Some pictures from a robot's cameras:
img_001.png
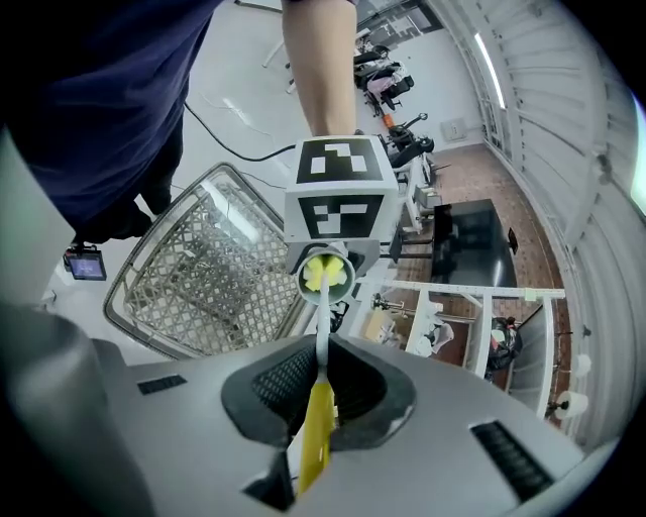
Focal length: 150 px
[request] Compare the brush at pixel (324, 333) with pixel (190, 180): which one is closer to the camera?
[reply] The brush at pixel (324, 333), I think.
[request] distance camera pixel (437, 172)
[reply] 263.4 cm or so.
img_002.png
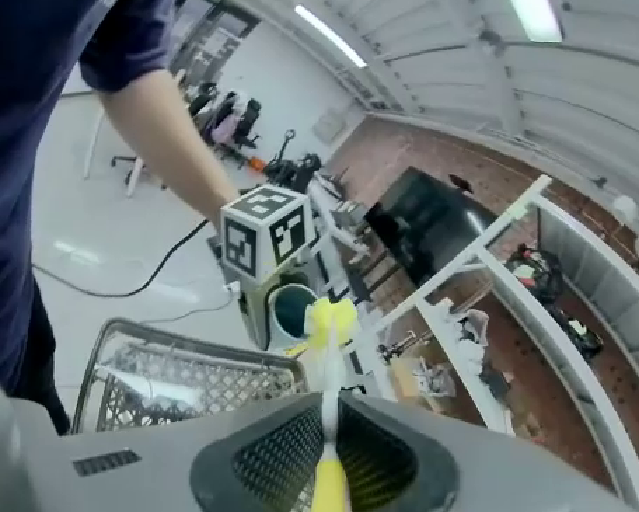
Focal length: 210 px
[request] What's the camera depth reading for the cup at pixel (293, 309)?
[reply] Its depth is about 30.2 cm.
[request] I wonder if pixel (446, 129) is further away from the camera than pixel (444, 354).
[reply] Yes
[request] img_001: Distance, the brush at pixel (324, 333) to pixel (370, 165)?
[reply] Approximately 11.8 cm.
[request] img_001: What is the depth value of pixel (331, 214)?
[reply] The depth is 9.8 cm.
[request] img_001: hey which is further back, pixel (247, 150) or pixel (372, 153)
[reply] Pixel (247, 150) is farther.
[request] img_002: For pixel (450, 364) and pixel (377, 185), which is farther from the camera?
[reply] Pixel (377, 185) is farther.
